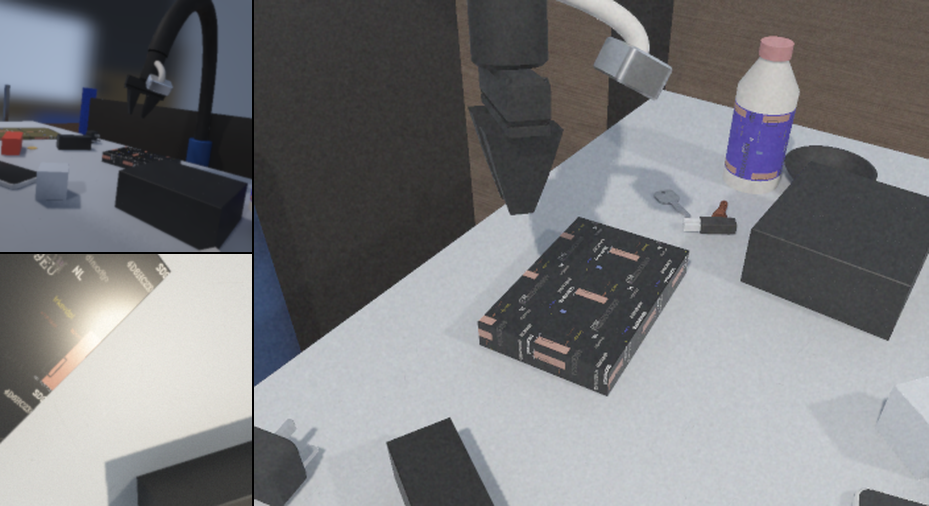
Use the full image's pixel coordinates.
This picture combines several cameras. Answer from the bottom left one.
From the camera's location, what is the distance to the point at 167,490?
240 mm

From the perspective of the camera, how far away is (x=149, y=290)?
0.181 m

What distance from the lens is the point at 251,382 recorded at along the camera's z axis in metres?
0.258

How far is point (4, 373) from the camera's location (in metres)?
0.167

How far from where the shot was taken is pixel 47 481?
227 mm

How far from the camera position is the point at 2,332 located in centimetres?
16.1
